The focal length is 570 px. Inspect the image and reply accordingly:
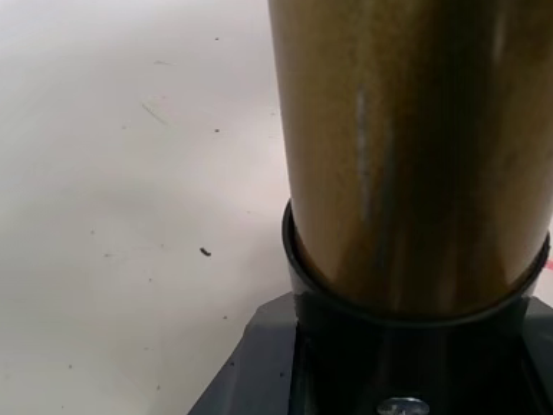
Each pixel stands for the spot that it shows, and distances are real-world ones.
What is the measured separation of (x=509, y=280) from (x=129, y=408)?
0.067 metres

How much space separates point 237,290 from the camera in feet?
0.361

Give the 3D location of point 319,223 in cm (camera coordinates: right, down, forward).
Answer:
(0.5, 0.2, 6.0)

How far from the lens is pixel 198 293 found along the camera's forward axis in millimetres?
111

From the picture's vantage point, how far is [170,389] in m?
0.096

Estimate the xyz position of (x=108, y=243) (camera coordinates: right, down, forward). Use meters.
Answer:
(-0.035, 0.008, 0.124)

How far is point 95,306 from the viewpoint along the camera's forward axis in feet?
0.367

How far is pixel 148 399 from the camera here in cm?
9.6

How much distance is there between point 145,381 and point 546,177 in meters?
0.074

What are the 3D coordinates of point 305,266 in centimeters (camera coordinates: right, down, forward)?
(0.3, 0.7, 6.6)

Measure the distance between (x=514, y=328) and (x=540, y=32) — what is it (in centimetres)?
3.6

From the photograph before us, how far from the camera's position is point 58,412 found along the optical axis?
96 mm

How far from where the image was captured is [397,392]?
0.224 feet

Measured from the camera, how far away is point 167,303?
0.110 m

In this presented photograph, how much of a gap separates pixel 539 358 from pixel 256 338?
1.40 inches

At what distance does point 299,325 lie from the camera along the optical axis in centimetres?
7.4

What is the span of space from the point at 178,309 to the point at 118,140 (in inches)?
2.40
